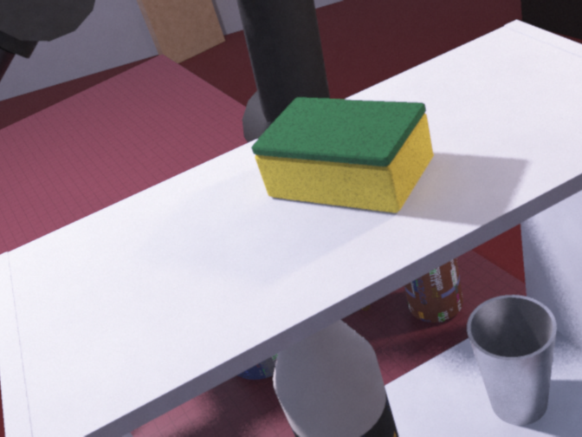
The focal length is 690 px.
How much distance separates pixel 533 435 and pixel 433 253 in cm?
33.7

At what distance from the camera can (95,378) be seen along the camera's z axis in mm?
352

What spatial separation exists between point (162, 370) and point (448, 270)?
1.424 feet

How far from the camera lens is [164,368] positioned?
1.129 feet

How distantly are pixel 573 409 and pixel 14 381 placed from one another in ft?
1.583

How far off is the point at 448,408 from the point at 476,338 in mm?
92

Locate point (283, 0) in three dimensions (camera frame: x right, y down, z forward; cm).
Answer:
(-0.8, -22.8, 72.1)

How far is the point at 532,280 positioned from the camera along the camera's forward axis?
2.272ft

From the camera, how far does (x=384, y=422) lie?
19.54 inches

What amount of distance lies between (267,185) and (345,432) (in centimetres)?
18.1

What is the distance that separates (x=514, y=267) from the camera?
5.425 feet

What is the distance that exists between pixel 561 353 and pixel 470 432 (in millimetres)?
126

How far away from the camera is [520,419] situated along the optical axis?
2.005 ft

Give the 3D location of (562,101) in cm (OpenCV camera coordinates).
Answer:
(17.5, -7.5, 43.6)

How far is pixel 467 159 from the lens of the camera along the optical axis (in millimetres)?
414

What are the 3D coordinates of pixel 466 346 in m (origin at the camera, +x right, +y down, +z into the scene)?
(0.182, 0.133, 0.706)

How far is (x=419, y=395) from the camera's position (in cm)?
67.4

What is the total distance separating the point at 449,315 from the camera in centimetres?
74.7
